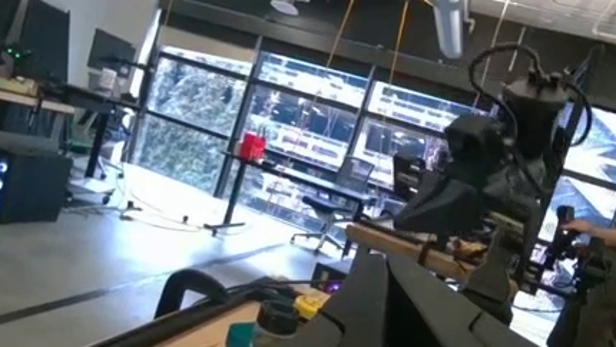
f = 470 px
From the viewpoint of this photo, the spot at pixel (557, 146) is 0.51 meters away.
The spot at pixel (218, 146) lies at roughly 5.21 meters from the camera.
The direct distance between the spot at pixel (341, 33) and the spot at pixel (218, 146) works out to 1.80 meters.
distance from the spot at pixel (174, 106) to the spot at pixel (557, 146) is roughly 5.26 meters
The distance from the camera to the spot at pixel (341, 33) exceeds that to the spot at pixel (165, 257) by 1.48 meters.
From the lens, the spot at pixel (308, 230) is about 4.83 meters away.
The spot at pixel (174, 106) is at a depth of 5.41 meters.
